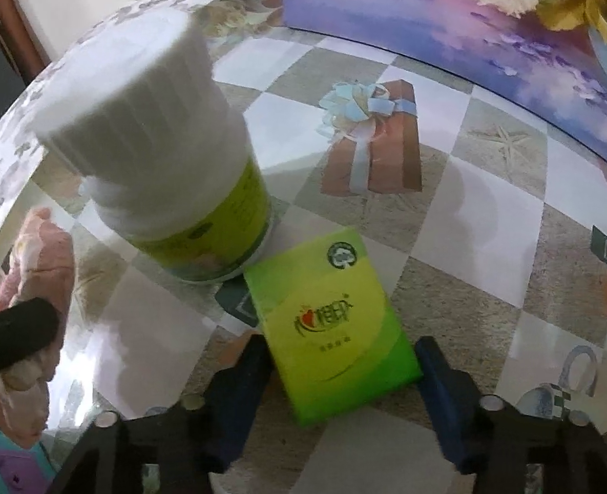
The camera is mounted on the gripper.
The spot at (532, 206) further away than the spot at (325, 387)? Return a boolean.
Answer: true
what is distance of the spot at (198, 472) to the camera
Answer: Maybe 53 millimetres.
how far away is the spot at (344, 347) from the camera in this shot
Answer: I'd estimate 101 millimetres.
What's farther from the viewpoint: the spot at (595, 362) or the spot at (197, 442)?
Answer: I'd go with the spot at (595, 362).
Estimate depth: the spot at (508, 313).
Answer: 119 millimetres from the camera.
